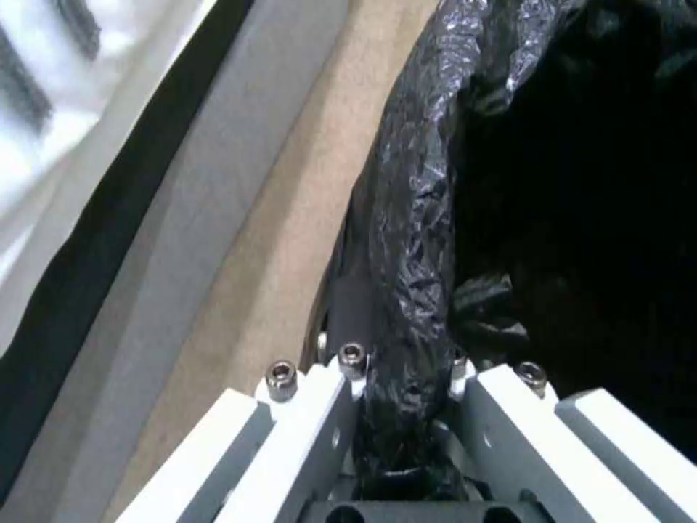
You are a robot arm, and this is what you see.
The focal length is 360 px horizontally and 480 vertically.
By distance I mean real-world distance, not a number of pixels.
How far is pixel (221, 207) located from pixel (149, 134)? Answer in a sentence.
The real-world distance between pixel (221, 207) and pixel (149, 134) is approximately 178 mm.
How far is pixel (99, 373) located from pixel (11, 318)? Answer in a sentence.
The real-world distance between pixel (99, 373) and pixel (11, 318) is approximately 176 mm.
How far is pixel (237, 274) located from pixel (64, 303)? Answer in a sentence.
The real-world distance between pixel (237, 274) and pixel (64, 303) is approximately 276 mm.
